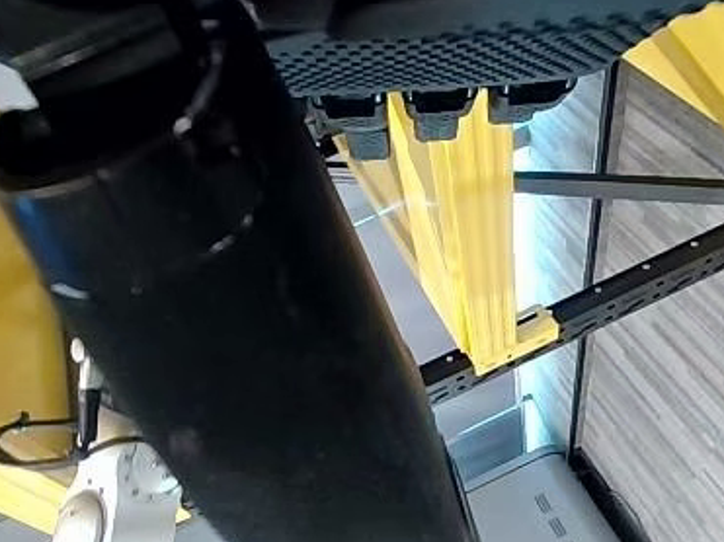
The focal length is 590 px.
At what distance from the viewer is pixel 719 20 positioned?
1.918 feet

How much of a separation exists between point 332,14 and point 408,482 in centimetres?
5.2

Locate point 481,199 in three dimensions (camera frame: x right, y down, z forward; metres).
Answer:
(0.078, -0.047, 0.389)

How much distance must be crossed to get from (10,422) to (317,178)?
45.2 centimetres

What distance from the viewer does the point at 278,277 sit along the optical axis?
0.054m

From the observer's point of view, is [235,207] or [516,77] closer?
[235,207]

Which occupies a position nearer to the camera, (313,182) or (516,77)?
(313,182)

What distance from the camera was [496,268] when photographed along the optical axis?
448mm

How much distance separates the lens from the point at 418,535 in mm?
73

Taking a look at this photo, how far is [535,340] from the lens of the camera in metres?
0.551

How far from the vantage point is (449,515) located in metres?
0.077

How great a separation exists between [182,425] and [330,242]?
0.024 meters

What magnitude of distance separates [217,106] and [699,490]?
5.390 ft

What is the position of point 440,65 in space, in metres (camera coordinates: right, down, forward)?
(0.010, -0.026, 0.076)

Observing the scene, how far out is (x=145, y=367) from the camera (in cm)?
5.6

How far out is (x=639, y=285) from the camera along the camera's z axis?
1.815 feet

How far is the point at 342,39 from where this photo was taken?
62mm

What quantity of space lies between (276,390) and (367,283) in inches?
0.58

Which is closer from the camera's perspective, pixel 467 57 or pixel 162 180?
pixel 162 180

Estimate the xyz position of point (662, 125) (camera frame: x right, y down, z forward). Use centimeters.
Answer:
(49.9, -24.1, 98.0)

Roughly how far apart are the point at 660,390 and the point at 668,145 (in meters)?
0.654
